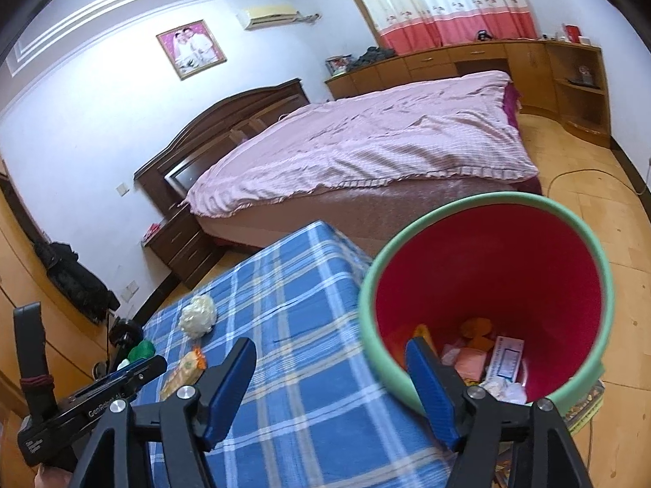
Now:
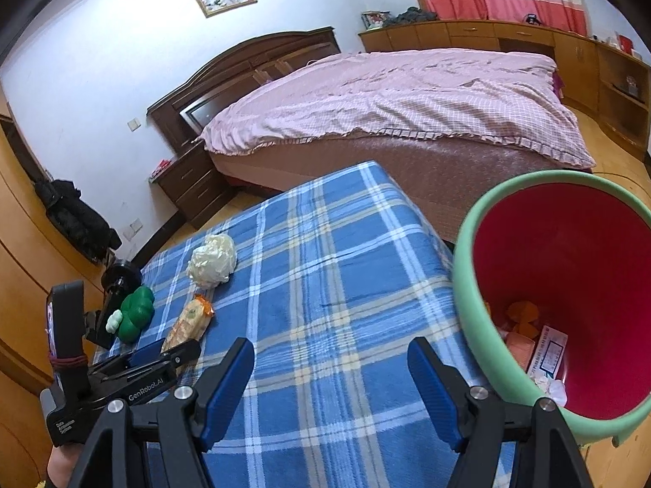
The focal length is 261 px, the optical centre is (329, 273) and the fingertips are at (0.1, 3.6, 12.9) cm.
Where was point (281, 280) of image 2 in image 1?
[248, 326]
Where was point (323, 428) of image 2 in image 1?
[273, 426]
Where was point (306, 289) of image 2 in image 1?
[264, 332]
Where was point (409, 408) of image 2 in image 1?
[331, 407]
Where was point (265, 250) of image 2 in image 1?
[237, 305]
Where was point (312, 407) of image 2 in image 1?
[267, 413]
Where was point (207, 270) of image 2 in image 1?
[194, 323]
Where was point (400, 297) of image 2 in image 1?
[327, 329]
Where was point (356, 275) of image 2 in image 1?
[298, 317]
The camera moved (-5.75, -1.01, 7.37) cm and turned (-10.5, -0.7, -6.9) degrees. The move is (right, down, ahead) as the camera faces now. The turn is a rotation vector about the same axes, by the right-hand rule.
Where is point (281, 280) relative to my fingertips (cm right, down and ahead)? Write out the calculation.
Same point in image 1: (248, 326)
Lens distortion: too large to triangulate
Depth by eye ≈ 25.3 cm
Right of the camera ≈ -4.8 cm
Down from the camera ≈ 0.6 cm
Offset = (right, down, depth) - fingertips = (-4.8, 0.6, 25.3) - (0.1, 3.6, 12.9) = (-4.9, -3.0, 12.4) cm
If I closed now, would that point be between the fingertips? no
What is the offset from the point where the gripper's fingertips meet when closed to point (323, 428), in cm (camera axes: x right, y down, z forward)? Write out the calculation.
Same point in image 1: (273, 426)
Lens distortion: too large to triangulate
Depth by eye ≈ 15.1 cm
Right of the camera ≈ -0.4 cm
Down from the camera ≈ 10.2 cm
Offset = (right, down, depth) - fingertips = (-0.4, 10.2, 15.1) - (0.1, 3.6, 12.9) = (-0.5, 6.6, 2.2) cm
If I closed now, would that point be between the fingertips? no
